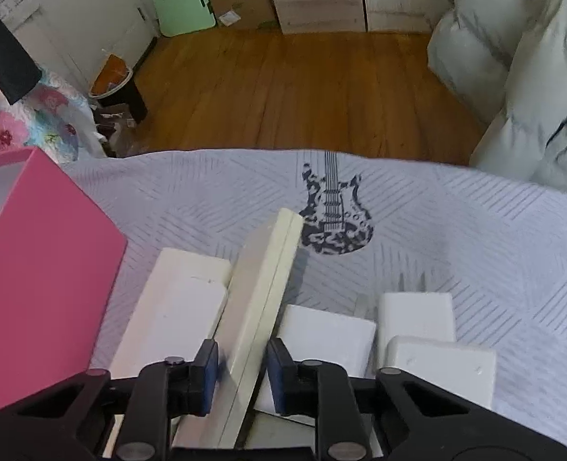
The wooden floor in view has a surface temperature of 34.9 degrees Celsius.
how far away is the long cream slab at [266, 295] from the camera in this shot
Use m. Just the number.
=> 0.149
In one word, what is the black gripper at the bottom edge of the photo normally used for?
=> Grasping
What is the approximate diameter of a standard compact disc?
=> About 12 centimetres
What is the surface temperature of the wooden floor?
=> The surface temperature of the wooden floor is 34.9 degrees Celsius.
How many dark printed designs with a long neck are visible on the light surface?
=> There is one such design on the surface.
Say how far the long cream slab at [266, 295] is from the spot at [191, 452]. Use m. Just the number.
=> 0.098
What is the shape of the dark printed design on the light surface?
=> A guitar shape
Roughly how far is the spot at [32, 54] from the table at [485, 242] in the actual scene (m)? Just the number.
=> 1.667
